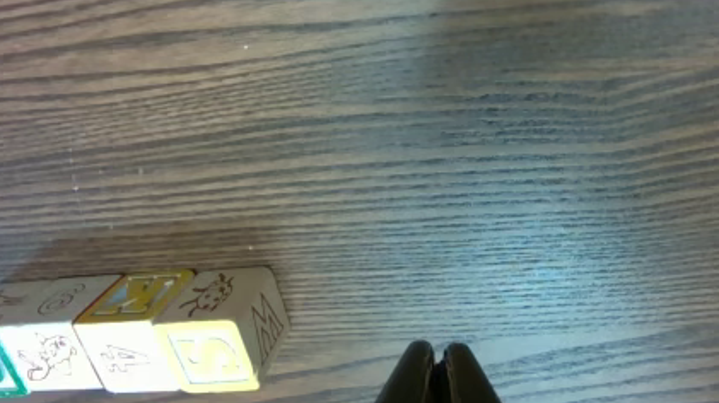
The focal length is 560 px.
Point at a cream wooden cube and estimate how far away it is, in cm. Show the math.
Position in the image: (222, 327)
Opposite edges: (156, 334), (287, 327)
Size in the image = sqrt((287 - 156)**2 + (334 - 327)**2) = 131 px
Real size ~ 4.4 cm
Depth = focal length * real size / size in the image = 560 * 4.4 / 131 = 18.8 cm
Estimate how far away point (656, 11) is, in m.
0.150
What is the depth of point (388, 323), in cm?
20.5
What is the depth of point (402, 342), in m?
0.208
